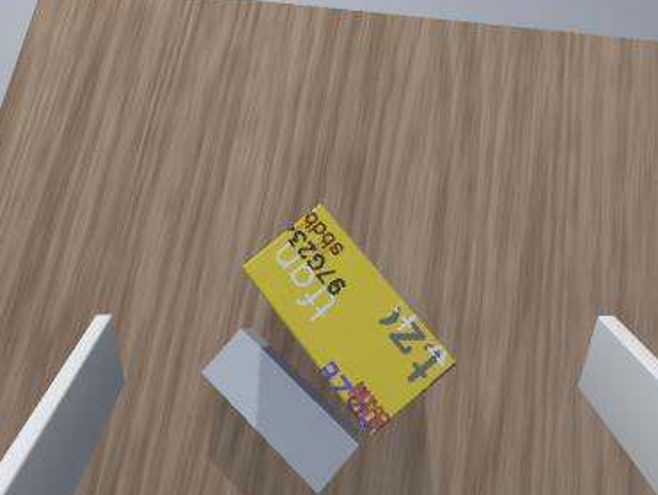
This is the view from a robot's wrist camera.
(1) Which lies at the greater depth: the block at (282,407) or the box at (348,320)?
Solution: The block
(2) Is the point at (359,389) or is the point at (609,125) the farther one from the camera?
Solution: The point at (609,125)
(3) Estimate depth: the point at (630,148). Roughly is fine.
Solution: About 27 centimetres
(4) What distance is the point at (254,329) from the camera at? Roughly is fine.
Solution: About 26 centimetres
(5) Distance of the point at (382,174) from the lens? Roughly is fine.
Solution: About 27 centimetres
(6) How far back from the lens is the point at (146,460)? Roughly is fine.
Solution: About 25 centimetres
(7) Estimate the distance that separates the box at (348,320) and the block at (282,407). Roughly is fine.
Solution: About 8 centimetres
